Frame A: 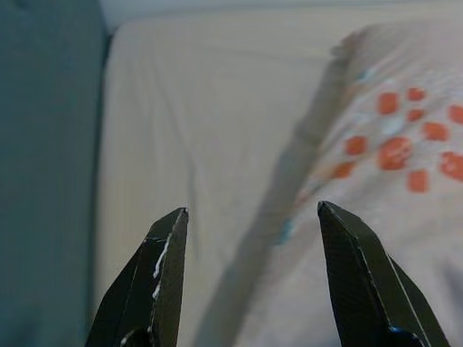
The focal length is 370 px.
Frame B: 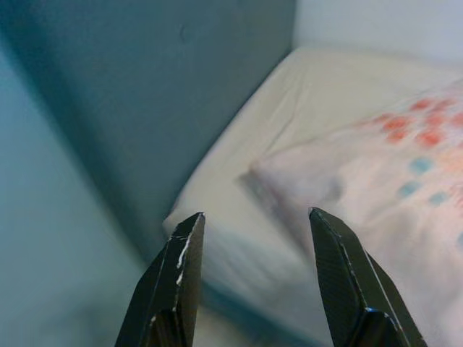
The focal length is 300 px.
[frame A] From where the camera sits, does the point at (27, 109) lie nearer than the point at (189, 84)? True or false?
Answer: True.
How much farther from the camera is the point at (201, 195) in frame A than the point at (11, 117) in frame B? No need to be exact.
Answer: 15 cm.
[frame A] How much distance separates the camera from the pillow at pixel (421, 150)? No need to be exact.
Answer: Roughly 38 cm.
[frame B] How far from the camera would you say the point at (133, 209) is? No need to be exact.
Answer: Roughly 47 cm.
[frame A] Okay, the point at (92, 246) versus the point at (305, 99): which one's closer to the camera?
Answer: The point at (92, 246).
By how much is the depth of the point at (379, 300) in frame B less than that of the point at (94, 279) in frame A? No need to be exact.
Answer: 34 cm.
